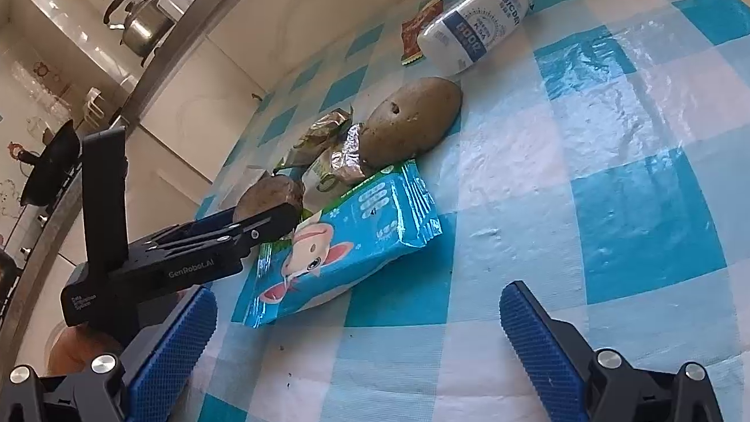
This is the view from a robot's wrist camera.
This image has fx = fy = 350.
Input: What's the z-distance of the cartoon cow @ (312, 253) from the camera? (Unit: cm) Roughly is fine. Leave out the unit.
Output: 19
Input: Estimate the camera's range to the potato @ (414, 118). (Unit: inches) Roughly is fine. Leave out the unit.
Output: 8
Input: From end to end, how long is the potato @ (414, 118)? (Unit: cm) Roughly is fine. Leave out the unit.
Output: 8
